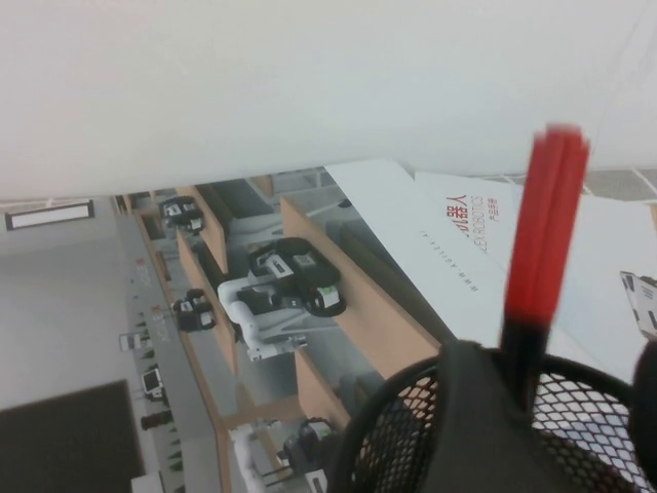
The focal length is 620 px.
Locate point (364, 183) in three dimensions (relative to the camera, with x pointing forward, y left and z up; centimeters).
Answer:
(38.3, -2.6, 4.5)

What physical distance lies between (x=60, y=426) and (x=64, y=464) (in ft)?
0.057

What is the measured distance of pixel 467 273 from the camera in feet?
1.026

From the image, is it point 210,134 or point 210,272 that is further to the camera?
point 210,134

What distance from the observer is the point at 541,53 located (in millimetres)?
383

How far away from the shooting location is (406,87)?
1.249ft

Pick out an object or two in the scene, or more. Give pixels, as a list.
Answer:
- pen (539, 247)

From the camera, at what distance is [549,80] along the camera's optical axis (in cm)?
39.7

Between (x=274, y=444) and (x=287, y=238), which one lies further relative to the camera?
(x=287, y=238)

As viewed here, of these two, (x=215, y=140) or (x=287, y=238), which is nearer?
(x=287, y=238)

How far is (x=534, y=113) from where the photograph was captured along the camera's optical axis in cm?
41.2

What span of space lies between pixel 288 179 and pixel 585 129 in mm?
209

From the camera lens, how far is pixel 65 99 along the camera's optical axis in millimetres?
345

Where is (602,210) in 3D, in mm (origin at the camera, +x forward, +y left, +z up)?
(381, -170, 28)

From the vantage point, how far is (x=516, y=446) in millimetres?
74

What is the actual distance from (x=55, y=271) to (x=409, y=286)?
17.1 centimetres

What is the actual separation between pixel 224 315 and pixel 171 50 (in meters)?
0.154

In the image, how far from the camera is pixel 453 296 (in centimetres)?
29.7
